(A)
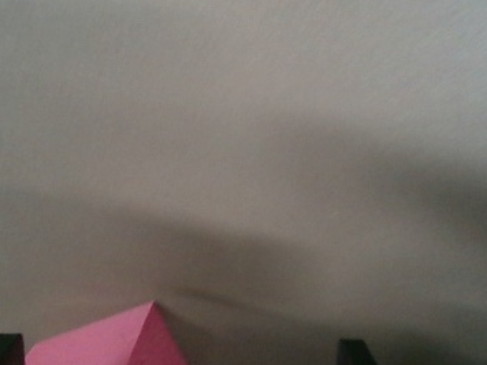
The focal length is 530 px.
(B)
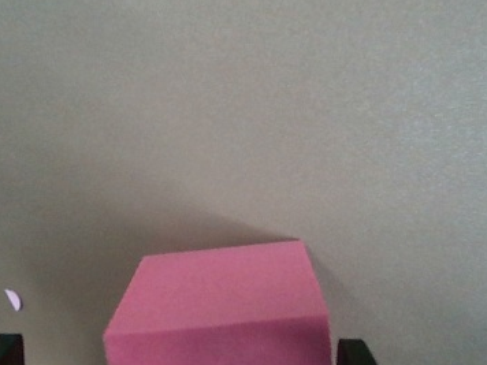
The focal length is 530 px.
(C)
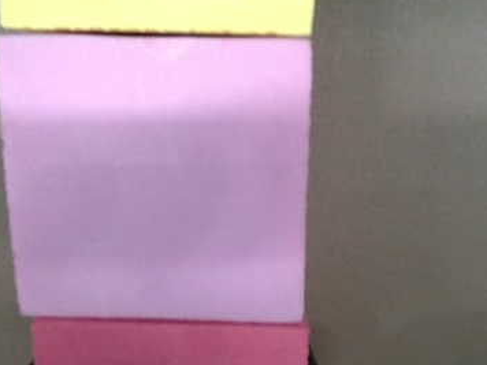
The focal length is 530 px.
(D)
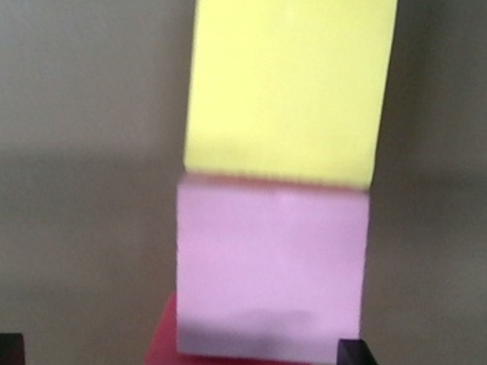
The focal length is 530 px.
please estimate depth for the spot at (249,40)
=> 160 millimetres
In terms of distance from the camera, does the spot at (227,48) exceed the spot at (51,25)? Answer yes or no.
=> No
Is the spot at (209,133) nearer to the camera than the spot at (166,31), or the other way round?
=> The spot at (209,133)
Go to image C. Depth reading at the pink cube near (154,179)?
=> 109 millimetres
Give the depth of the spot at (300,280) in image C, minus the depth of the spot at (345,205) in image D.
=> -45 millimetres
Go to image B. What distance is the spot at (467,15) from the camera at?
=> 178 millimetres
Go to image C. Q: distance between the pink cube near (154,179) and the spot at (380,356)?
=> 113 millimetres
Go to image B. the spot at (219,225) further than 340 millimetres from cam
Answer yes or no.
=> No
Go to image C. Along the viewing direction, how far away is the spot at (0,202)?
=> 166 millimetres
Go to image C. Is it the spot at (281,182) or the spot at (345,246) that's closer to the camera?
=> The spot at (281,182)
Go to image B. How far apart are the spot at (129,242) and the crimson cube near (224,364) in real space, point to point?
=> 72 millimetres
